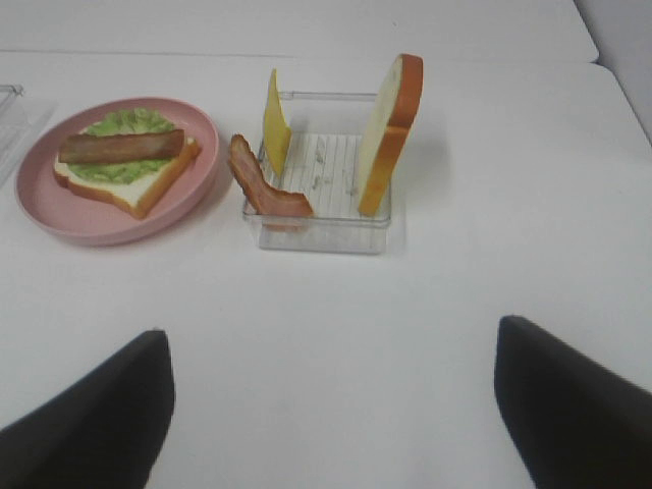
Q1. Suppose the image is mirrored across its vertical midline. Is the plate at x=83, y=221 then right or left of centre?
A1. right

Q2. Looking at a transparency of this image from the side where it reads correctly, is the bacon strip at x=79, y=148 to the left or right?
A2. left

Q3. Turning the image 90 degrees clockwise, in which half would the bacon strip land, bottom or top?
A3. top

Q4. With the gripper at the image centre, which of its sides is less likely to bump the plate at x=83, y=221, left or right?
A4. right

